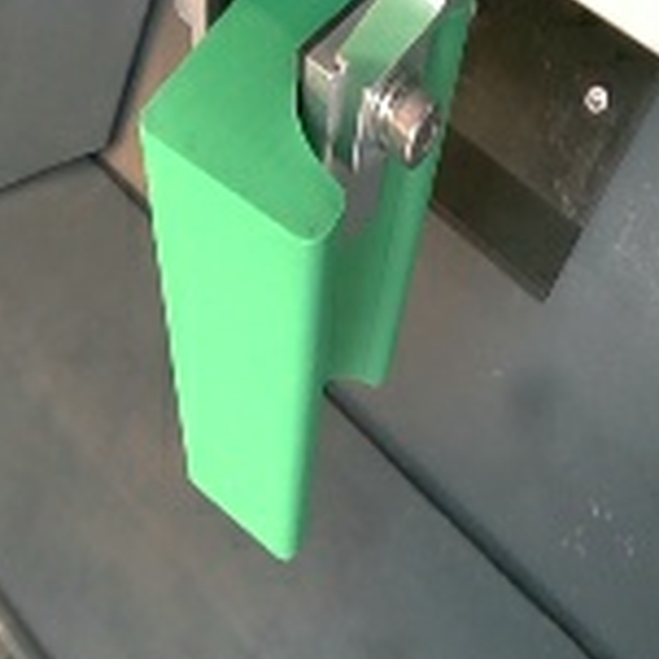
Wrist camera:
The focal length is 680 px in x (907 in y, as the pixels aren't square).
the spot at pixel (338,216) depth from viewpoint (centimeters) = 10.5
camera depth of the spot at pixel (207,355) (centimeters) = 14.2
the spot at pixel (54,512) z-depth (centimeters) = 40.8
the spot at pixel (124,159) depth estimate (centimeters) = 48.5
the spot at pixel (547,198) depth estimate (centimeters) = 37.5
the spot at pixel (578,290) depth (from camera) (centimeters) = 38.3
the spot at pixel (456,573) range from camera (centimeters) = 41.2
